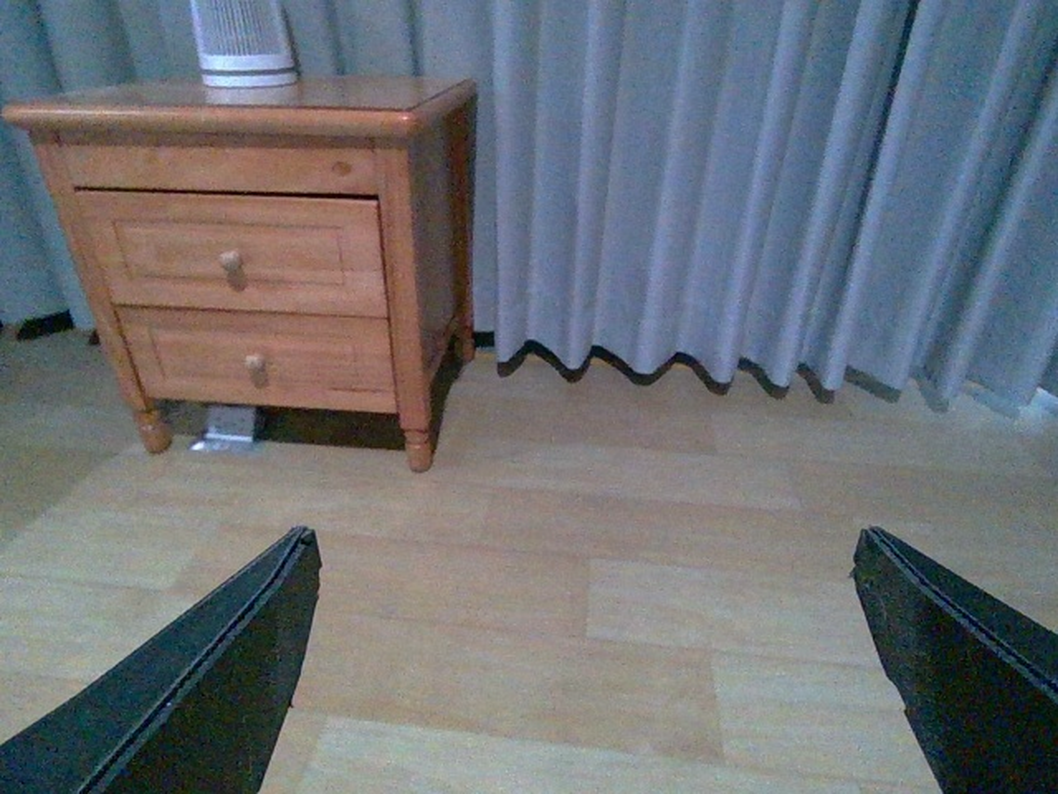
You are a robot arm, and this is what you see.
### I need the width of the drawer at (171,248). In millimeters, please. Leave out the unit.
139

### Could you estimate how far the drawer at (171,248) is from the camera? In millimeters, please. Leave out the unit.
808

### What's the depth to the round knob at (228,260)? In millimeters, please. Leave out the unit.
799

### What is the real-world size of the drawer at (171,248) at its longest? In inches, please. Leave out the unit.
14.4

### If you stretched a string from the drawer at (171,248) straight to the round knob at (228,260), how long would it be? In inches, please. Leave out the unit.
3.1

